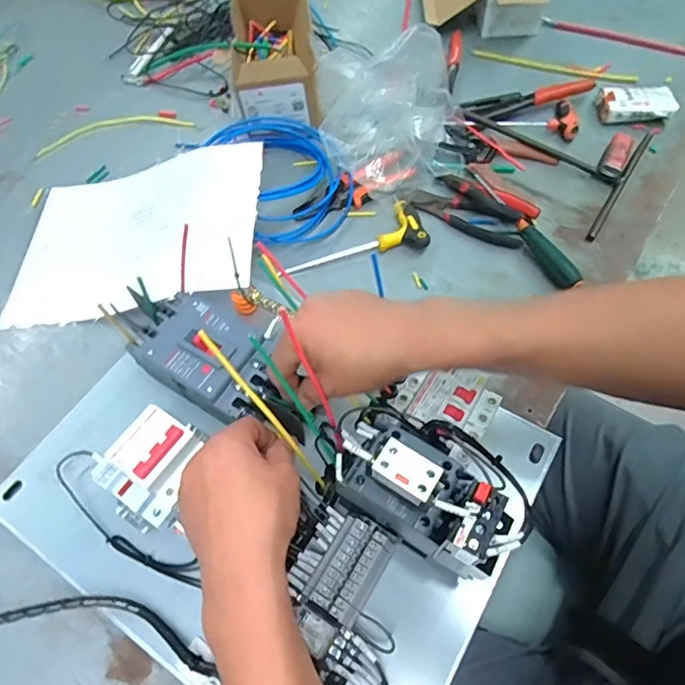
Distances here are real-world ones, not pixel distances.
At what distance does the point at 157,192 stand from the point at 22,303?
196 mm

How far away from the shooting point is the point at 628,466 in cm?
53.6

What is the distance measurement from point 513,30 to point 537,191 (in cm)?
32.0

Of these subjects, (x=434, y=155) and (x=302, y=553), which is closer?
(x=302, y=553)

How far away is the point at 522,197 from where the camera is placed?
60.1cm

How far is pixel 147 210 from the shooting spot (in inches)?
22.55

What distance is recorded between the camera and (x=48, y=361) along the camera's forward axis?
53.0cm

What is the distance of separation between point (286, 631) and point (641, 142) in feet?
2.223

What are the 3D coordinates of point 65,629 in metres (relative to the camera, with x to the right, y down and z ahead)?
(-0.224, 0.232, 0.407)

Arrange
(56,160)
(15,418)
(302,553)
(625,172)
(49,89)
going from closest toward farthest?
(302,553)
(15,418)
(625,172)
(56,160)
(49,89)

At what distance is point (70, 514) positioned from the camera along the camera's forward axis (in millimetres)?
436

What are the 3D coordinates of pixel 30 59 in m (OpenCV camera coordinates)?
(-0.492, -0.447, 0.797)

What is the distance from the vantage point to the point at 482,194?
1.925ft

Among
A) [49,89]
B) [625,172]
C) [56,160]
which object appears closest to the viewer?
[625,172]

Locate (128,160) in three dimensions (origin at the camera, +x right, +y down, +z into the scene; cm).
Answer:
(-28.8, -24.5, 68.0)

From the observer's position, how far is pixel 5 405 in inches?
20.02

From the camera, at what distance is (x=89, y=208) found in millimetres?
597

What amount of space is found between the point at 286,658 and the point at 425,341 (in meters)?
0.206

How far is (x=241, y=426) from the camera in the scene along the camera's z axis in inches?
14.67

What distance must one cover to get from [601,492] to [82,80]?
2.952 ft

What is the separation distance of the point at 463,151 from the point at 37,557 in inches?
24.50

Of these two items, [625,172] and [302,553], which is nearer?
[302,553]
